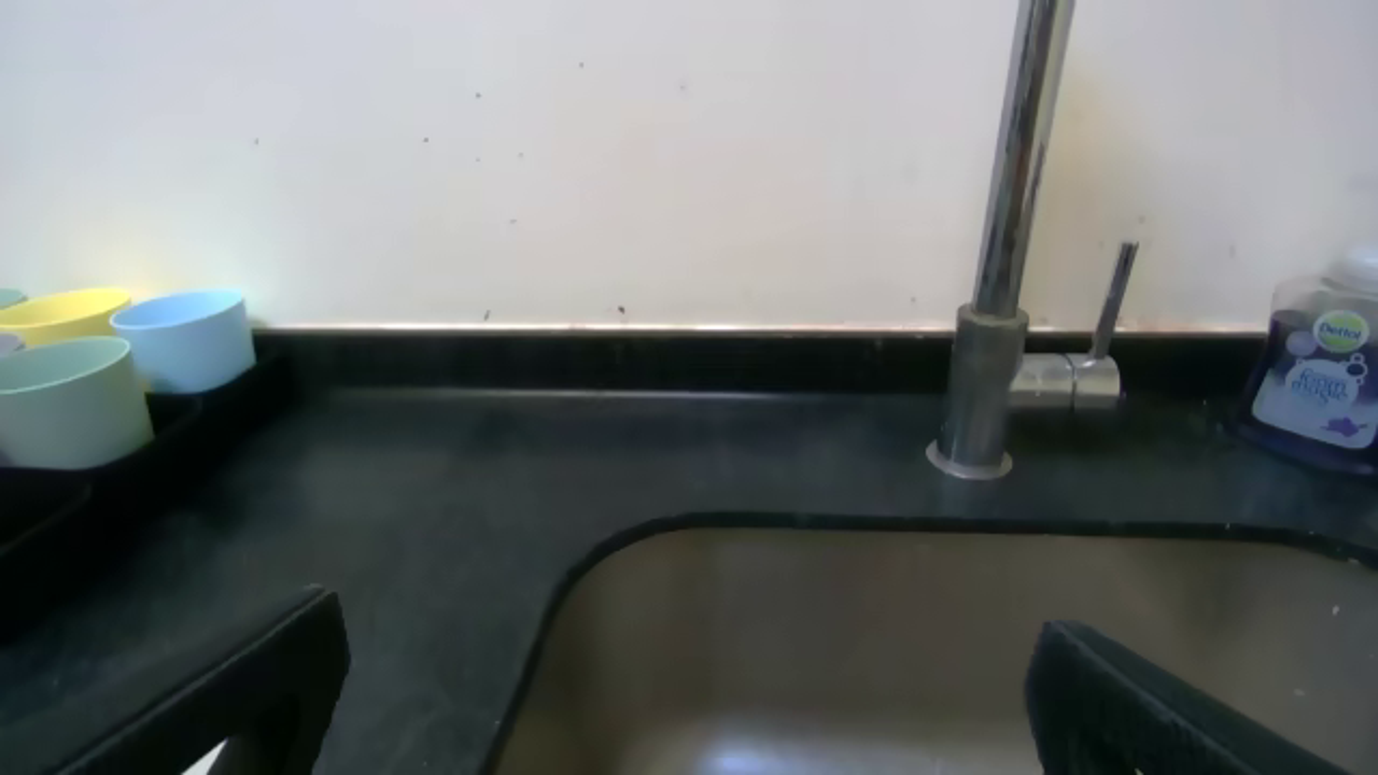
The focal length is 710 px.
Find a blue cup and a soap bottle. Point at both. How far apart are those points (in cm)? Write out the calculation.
Blue cup: pixel (184, 330), depth ≈ 44.5 cm
Soap bottle: pixel (1308, 407), depth ≈ 41.0 cm
Gap in the image plane ≈ 68.6 cm
Depth gap = 44.5 − 41.0 = 3.5 cm
Total distance = √(gap in the image plane² + depth gap²) = √(68.6² + 3.5²) = 68.7 cm
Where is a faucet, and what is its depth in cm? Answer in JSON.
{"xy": [1002, 379], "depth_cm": 38.3}
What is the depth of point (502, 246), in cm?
48.6
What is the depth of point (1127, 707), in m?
0.076
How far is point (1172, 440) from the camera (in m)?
0.432
